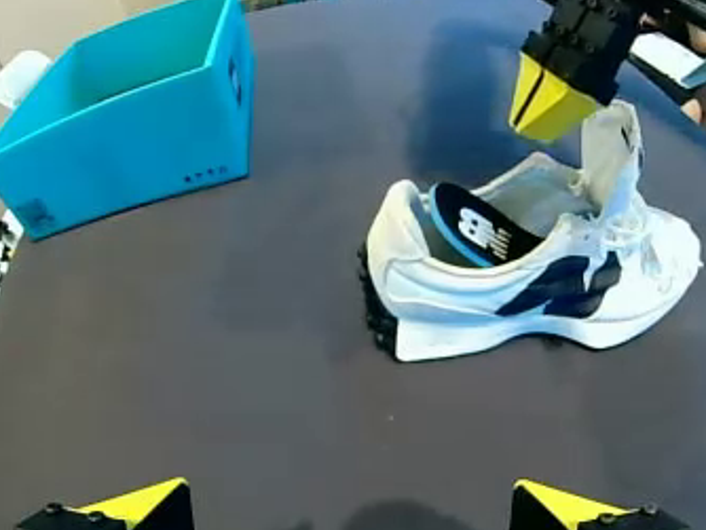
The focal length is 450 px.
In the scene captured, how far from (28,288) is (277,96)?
41.1cm

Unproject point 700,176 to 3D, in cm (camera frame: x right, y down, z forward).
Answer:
(43.1, -12.7, 42.8)

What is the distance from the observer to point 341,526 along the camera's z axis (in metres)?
0.246

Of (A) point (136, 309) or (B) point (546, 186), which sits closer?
(B) point (546, 186)

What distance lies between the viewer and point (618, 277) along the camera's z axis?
27.7cm

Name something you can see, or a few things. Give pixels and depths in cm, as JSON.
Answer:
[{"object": "shoe", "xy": [531, 258], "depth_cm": 25.0}, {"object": "raised tongue", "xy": [614, 150], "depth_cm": 23.9}]

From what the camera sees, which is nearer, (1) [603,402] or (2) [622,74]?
(1) [603,402]

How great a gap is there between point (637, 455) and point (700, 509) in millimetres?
73

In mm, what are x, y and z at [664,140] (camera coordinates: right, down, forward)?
(412, -180, 476)

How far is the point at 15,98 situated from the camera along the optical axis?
1.253 meters

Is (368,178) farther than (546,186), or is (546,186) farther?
(368,178)

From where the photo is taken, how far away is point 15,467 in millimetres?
282

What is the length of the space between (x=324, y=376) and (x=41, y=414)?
0.265 metres

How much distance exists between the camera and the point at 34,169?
15.51 inches

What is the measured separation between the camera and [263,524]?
0.250 m

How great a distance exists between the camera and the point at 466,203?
28.0 centimetres

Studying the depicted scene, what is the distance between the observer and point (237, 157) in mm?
457

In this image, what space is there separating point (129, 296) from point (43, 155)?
0.193 m
